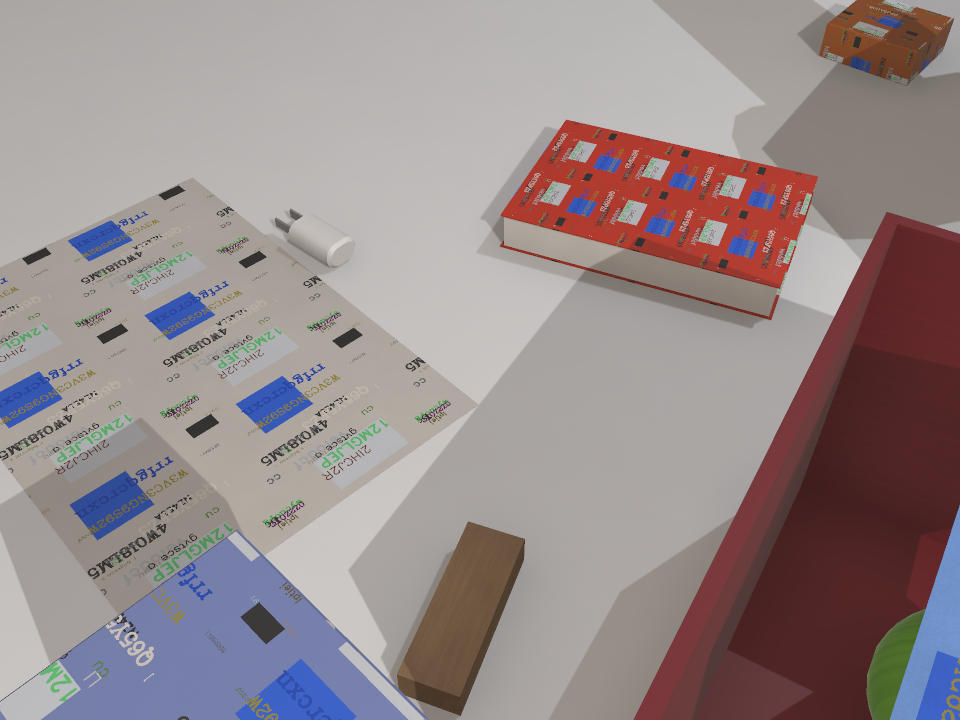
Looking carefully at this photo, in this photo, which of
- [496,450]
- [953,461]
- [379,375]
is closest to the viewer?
[953,461]

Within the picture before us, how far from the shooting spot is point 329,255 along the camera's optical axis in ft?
2.03

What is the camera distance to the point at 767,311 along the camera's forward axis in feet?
1.94

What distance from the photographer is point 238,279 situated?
0.62m

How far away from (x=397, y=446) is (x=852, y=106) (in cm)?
47.0

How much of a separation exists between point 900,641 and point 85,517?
1.246ft

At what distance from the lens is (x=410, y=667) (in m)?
0.42

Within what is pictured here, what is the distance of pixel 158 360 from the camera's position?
0.57 meters

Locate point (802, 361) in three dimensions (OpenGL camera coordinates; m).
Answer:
(0.186, -0.001, -0.570)

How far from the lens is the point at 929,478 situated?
0.46m

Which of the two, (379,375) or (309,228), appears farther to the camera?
(309,228)

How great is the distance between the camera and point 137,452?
1.726ft

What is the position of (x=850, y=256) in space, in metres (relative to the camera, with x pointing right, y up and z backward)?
(0.238, 0.066, -0.635)

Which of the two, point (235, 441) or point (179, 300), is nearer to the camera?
point (235, 441)

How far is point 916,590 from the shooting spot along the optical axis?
461 millimetres

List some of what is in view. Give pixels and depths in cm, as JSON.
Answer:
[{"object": "book", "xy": [662, 216], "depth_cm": 62.3}]

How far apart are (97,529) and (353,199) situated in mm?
291

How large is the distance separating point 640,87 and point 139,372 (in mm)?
446
